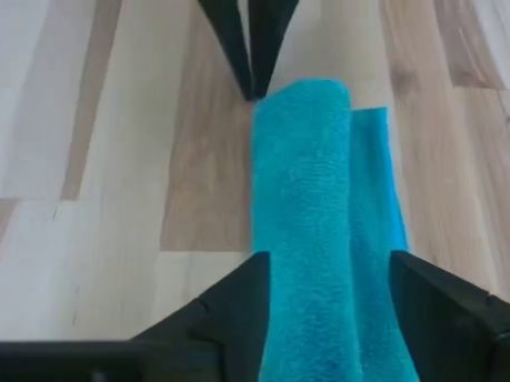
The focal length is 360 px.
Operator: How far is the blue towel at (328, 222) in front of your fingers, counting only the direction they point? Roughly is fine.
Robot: around 0.05 metres
